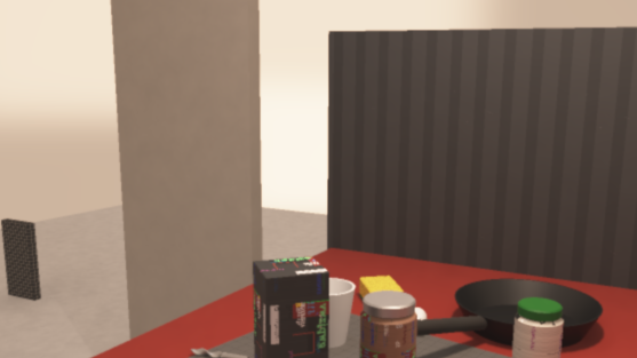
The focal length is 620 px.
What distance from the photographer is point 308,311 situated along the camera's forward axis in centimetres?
64.4

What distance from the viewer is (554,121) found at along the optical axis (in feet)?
3.99

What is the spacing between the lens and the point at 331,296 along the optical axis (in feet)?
2.92

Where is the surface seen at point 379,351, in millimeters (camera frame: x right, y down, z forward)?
(70, 198, 698)

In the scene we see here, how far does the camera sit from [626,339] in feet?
3.05

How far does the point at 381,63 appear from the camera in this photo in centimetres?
139.0

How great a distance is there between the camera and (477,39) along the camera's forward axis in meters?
1.28

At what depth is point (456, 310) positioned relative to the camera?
1.07 m

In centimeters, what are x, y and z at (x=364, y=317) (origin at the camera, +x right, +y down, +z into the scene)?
(5.3, 16.1, 71.2)

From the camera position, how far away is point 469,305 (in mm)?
1046

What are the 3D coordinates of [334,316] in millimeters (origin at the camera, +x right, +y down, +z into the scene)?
(24, 201, 901)

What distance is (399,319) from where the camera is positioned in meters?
0.69
